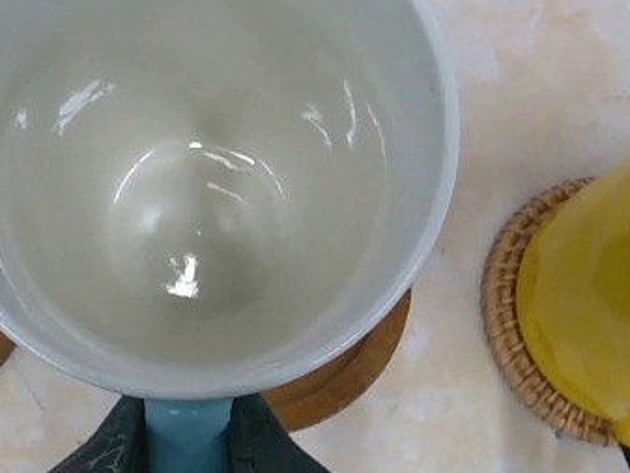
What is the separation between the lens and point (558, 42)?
30.0 cm

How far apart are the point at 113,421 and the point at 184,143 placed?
0.060 metres

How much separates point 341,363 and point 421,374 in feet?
0.107

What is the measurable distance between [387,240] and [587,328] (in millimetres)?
113

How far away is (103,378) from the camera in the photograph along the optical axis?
0.098 meters

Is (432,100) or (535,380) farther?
(535,380)

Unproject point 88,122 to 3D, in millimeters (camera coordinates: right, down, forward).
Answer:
(-43, -22, 137)

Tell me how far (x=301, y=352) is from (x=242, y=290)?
39 mm

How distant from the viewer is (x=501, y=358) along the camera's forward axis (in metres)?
0.259

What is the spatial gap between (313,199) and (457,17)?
0.177 meters

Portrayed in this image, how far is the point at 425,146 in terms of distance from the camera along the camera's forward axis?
0.120 meters

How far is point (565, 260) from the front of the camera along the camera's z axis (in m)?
0.225

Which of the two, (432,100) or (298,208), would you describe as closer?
(432,100)

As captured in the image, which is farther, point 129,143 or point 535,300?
point 535,300

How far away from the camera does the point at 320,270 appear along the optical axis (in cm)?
13.8

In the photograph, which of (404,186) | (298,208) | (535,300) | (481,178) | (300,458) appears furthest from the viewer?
(481,178)

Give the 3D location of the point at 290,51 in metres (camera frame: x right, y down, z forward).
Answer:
(-0.005, -0.033, 0.136)

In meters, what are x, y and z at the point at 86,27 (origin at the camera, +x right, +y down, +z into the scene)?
(-0.040, -0.037, 0.127)

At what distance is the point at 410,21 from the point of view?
119mm

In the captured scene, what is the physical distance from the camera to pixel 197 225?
148 mm

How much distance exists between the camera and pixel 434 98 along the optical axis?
118 millimetres

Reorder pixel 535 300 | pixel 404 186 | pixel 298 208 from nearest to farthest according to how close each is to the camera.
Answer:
1. pixel 404 186
2. pixel 298 208
3. pixel 535 300
